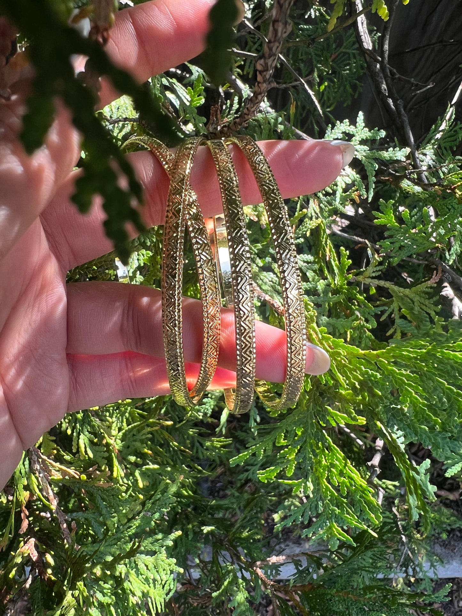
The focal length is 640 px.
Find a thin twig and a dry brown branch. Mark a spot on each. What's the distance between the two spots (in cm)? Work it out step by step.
Thin twig: pixel (291, 73), depth ≈ 21.0 cm
Dry brown branch: pixel (48, 491), depth ≈ 21.0 cm
Gap in the image plane ≈ 15.8 cm
Depth gap = 21.0 - 21.0 = 0.0 cm
Total distance = √(gap in the image plane² + depth gap²) = √(15.8² + 0.0²) = 15.8 cm
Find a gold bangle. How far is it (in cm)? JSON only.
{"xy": [285, 277], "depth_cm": 16.3}
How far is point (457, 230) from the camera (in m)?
0.21
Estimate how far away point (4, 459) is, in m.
0.18
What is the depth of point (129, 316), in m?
0.18
